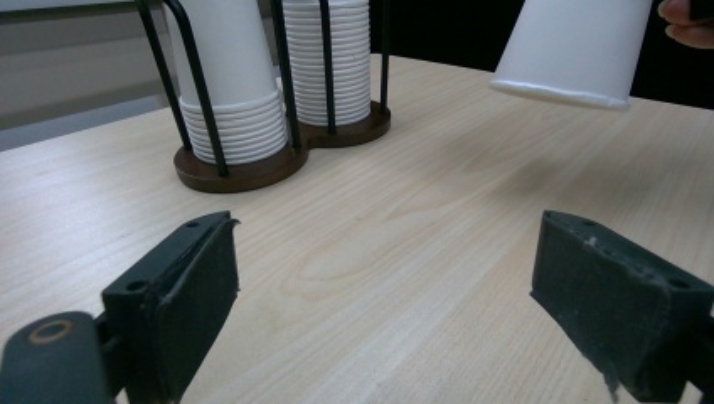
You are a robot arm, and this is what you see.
Prompt: Which one's nearer, the holder seen at (245, 169) or the held cup seen at (578, 46)? Tell me briefly.
Response: Going with the held cup.

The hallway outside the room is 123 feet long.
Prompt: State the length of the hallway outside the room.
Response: 123 feet

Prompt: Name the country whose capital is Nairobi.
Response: Kenya

Prompt: Tell me if the spot at pixel (263, 344) is nearer to the camera than 20 cm.
Response: Yes

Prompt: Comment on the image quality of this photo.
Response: The photo is somewhat soft and grainy, but the main objects are clear.

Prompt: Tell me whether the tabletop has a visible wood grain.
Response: Yes, the tabletop has a visible wood grain.

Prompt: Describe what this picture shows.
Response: A robot gripper's two dark jaws are open over a light wooden table, with white paper cups in a wood and black metal holder behind and a hand holding another upside-down white cup at the upper right.

